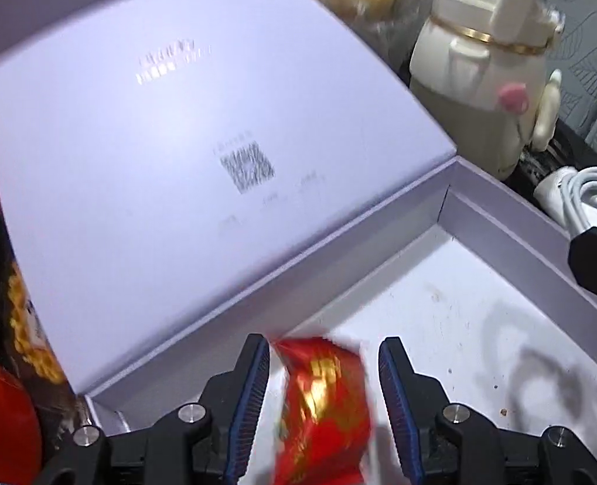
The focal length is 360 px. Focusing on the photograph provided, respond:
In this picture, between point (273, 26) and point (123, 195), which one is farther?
point (273, 26)

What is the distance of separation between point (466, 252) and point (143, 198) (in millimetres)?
186

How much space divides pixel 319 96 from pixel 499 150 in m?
0.124

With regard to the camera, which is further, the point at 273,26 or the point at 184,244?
the point at 273,26

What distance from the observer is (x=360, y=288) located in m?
0.197

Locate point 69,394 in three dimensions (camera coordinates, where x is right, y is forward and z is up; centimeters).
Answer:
(-12.9, 15.8, -8.3)

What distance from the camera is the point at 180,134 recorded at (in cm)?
15.4

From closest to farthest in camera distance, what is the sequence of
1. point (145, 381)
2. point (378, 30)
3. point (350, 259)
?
point (145, 381), point (350, 259), point (378, 30)

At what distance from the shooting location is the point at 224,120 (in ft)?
0.527

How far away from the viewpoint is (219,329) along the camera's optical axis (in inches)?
5.51

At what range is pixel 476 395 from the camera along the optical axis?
153 millimetres

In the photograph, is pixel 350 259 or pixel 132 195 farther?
pixel 350 259

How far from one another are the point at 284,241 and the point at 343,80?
0.331ft

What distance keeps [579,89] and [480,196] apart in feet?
1.727

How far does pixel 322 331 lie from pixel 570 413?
14.9 cm

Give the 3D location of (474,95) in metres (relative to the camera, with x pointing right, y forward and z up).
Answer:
(0.103, 0.182, 0.088)

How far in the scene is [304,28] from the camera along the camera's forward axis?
19.4 cm

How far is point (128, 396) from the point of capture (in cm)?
12.6

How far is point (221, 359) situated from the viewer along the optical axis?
154 mm

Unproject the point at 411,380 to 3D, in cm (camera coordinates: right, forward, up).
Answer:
(3.1, 9.0, -3.8)

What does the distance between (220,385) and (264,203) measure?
8.2 centimetres

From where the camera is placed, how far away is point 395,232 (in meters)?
0.190

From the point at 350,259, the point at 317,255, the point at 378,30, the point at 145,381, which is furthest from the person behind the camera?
the point at 378,30
